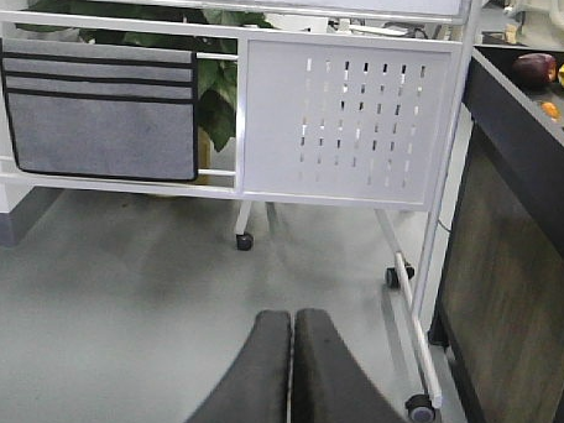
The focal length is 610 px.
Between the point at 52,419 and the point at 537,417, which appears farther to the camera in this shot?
the point at 52,419

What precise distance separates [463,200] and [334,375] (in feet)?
4.487

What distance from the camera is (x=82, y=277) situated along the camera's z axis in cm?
178.6

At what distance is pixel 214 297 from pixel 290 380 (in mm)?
1661

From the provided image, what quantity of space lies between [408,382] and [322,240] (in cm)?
68.8

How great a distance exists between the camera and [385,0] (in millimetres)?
1200

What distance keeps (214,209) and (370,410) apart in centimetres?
215.1

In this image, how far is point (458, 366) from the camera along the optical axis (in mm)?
1366

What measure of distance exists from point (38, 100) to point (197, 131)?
1.088 ft

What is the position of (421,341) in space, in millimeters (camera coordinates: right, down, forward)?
(328, 309, 1448)

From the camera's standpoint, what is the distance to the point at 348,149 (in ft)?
4.403

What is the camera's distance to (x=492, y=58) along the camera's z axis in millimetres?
1315

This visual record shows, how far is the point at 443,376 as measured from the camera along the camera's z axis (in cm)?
148.9

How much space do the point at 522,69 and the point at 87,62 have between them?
2.946 ft

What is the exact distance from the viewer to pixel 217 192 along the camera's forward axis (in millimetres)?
1392

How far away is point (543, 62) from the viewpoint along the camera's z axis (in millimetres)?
1258

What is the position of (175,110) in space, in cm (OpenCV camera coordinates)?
(-22.6, -21.3, 129.4)

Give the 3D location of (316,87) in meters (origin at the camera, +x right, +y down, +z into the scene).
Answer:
(0.071, -0.261, 1.279)

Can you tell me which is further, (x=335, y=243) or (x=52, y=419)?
(x=335, y=243)

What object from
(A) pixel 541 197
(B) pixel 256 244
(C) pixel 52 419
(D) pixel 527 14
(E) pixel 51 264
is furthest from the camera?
(D) pixel 527 14

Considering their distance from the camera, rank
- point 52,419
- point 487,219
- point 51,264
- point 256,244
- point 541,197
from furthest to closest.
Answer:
point 256,244, point 51,264, point 52,419, point 487,219, point 541,197

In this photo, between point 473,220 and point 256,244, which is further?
point 256,244

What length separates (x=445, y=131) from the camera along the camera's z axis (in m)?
1.306
